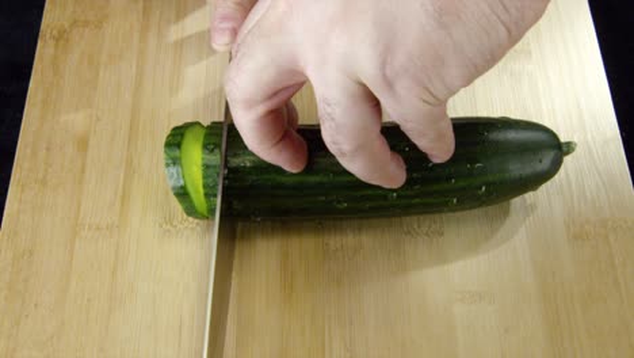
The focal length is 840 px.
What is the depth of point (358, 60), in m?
0.332
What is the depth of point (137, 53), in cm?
51.5
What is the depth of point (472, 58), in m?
0.324
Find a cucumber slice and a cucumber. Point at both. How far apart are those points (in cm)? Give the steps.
Cucumber slice: pixel (186, 167), depth ≈ 44.6 cm
Cucumber: pixel (424, 190), depth ≈ 44.5 cm
Gap across the image ≈ 12.7 cm
Depth gap = 44.6 − 44.5 = 0.1 cm
Straight-line distance = √(gap across the image² + depth gap²) = √(12.7² + 0.1²) = 12.7 cm
